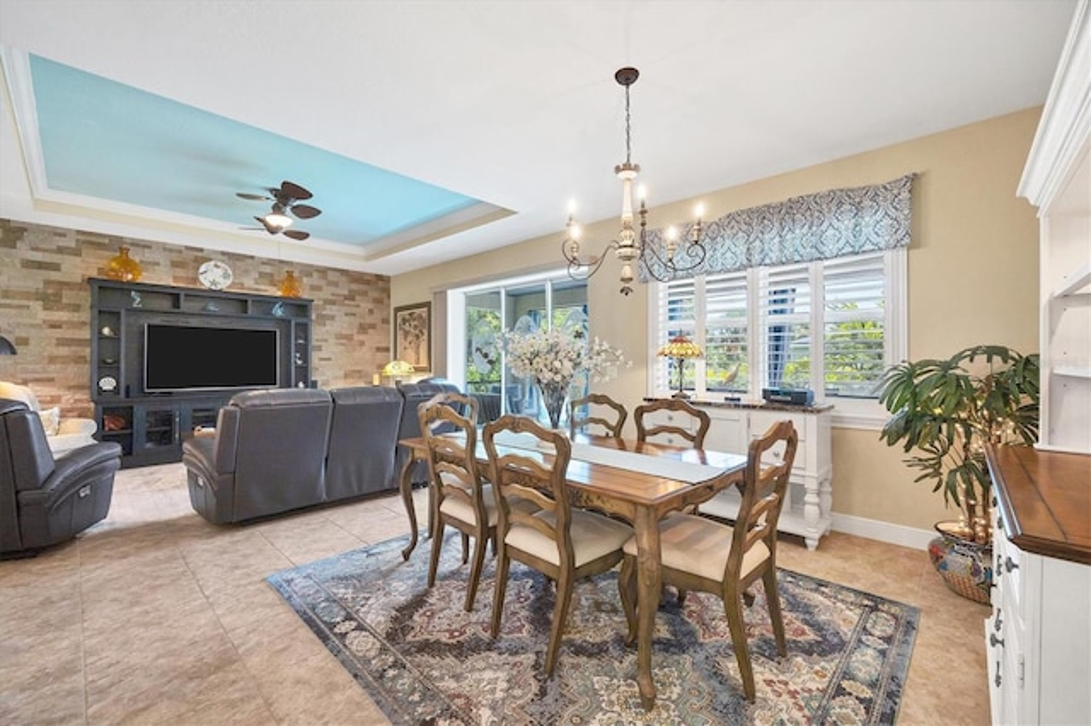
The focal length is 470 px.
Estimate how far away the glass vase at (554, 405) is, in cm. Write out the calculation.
Edge pixels: (552, 380), (552, 428)
Real size ≈ 26.3 cm
Size in the image = 428 - 380 = 48 px
Distance from the camera = focal length * real size / size in the image = 470 * 26.3 / 48 = 257.5 cm
